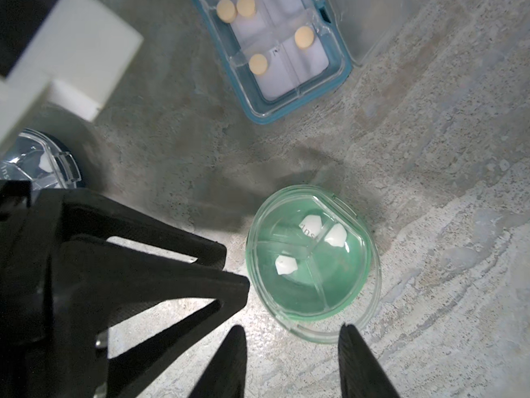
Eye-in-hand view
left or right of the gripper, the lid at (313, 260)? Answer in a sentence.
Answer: I'd say right.
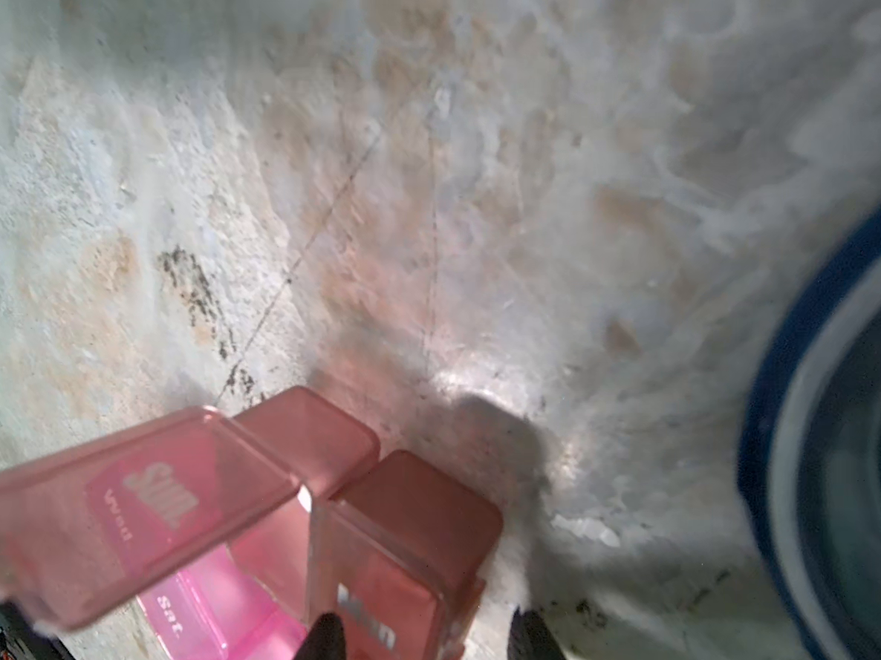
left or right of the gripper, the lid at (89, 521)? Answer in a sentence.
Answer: I'd say left.
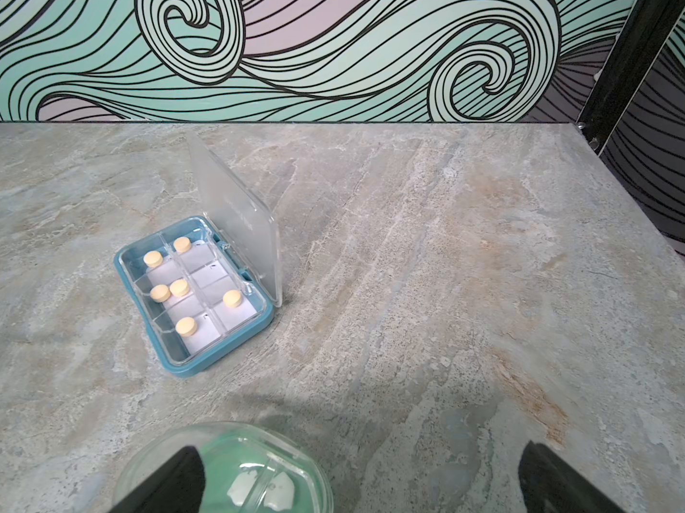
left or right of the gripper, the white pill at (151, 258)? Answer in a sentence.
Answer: I'd say left.
